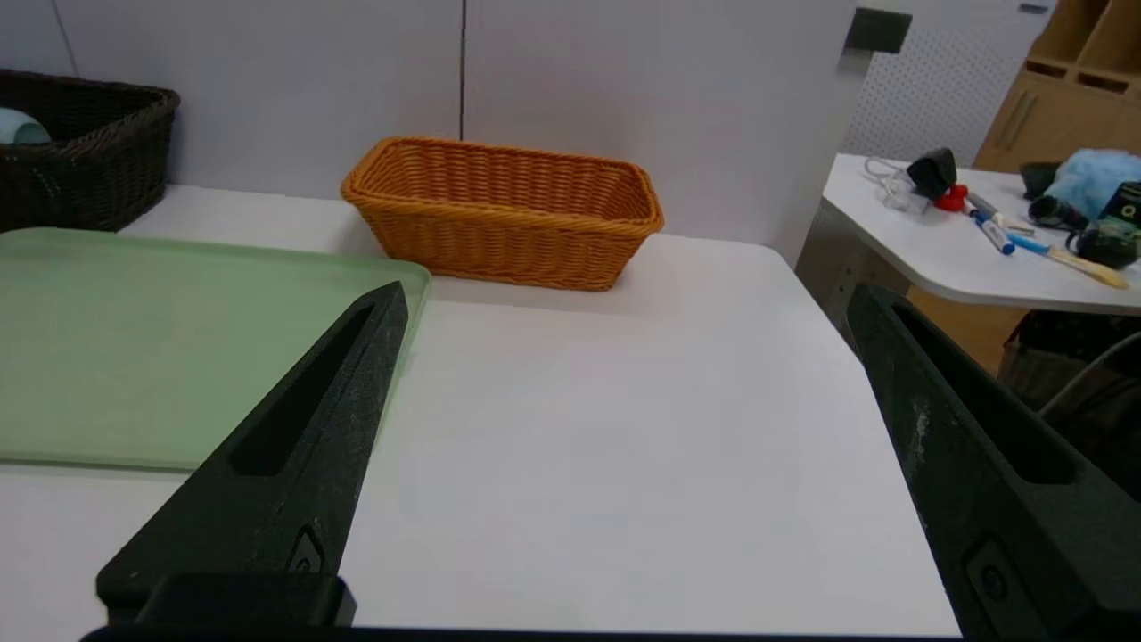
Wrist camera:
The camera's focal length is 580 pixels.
the orange basket camera range: 20.6 in.
the orange basket overall length: 10.8 in.
the tray camera distance: 16.8 in.
